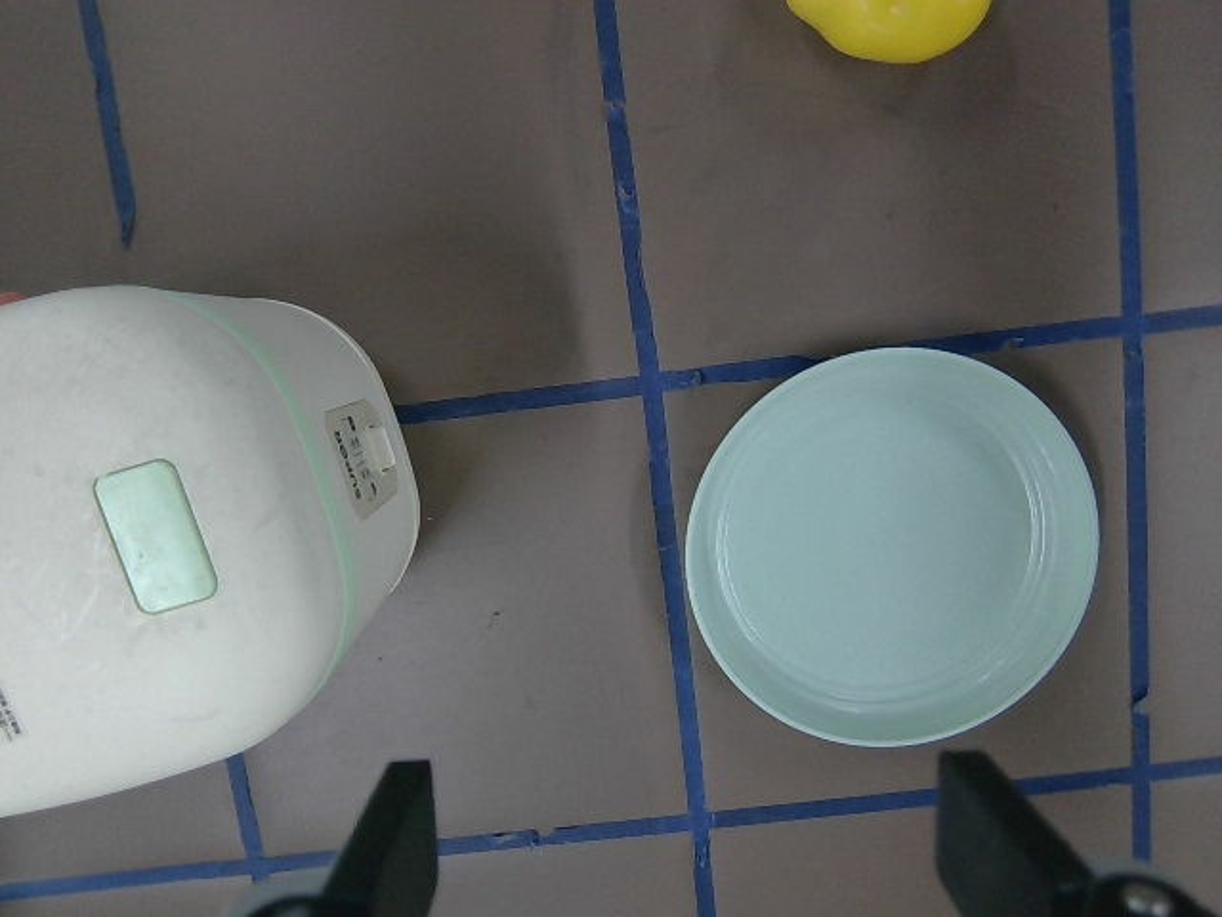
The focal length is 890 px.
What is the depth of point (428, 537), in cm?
46.4
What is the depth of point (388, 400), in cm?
41.7
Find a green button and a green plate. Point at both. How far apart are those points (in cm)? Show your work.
Green button: at (146, 507), depth ≈ 27.0 cm
Green plate: at (892, 533), depth ≈ 45.3 cm
Gap in the image plane ≈ 28.5 cm
Depth gap = 45.3 − 27.0 = 18.3 cm
Distance = √(gap in the image plane² + depth gap²) = √(28.5² + 18.3²) = 33.9 cm
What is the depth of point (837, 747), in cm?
48.0
